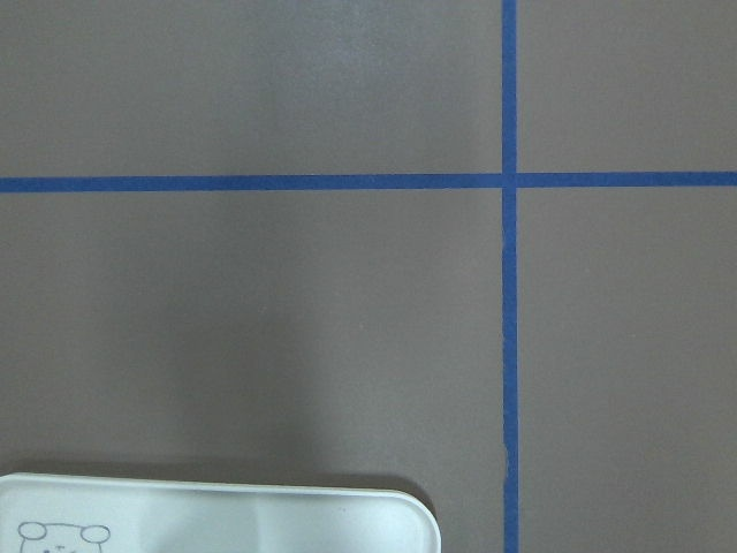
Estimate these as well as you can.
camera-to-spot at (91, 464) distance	35 centimeters
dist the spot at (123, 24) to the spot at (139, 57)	2 centimeters
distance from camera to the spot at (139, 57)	35 centimeters
